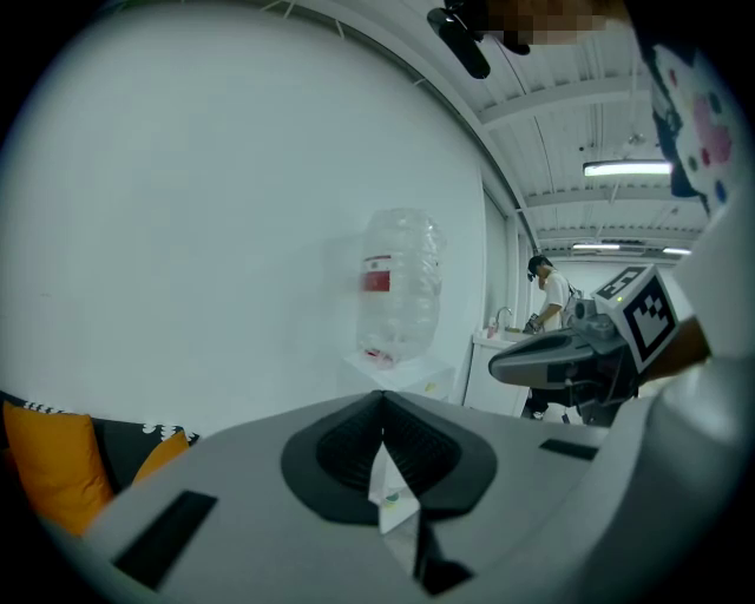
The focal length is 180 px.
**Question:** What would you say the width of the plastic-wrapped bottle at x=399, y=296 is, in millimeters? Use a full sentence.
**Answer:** The real-world width of the plastic-wrapped bottle at x=399, y=296 is close to 237 mm.

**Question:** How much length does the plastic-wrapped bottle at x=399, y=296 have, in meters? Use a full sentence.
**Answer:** The object referred to as the plastic-wrapped bottle at x=399, y=296 is roughly 0.465 m long.

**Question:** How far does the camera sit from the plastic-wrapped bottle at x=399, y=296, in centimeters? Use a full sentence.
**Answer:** The plastic-wrapped bottle at x=399, y=296 has a depth from the camera of 47.8 cm.

